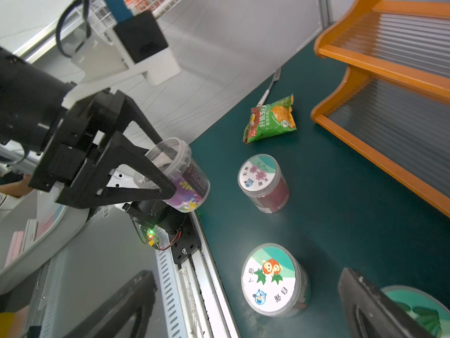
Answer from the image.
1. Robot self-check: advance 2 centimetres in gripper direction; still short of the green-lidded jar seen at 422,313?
Yes
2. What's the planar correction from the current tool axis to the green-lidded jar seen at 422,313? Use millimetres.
Move 175 millimetres to the right and 119 millimetres down.
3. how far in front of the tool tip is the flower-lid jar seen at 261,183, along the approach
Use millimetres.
Still 254 millimetres.
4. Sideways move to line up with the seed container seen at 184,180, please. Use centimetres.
Looks like 6.7 centimetres to the left.
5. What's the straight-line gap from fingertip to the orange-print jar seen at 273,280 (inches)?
7.8 inches in a straight line.
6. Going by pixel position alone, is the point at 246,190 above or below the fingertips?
The point at 246,190 appears above the fingertips in the photo.
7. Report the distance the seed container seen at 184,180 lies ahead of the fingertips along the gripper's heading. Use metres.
About 0.123 metres.
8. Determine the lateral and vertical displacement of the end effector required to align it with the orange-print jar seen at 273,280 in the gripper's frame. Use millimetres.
The in-plane displacement from the gripper axis to the orange-print jar seen at 273,280 amounts to 38 millimetres to the right and 155 millimetres down.
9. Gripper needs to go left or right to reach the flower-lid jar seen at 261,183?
Going by the photo, right.
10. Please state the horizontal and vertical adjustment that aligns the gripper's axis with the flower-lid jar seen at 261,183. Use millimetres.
The sideways and vertical offset from the gripper's axis to the flower-lid jar seen at 261,183 is 30 millimetres to the right and 93 millimetres down.
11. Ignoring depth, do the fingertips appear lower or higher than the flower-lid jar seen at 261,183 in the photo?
In the photo, the fingertips appear lower than the flower-lid jar seen at 261,183.
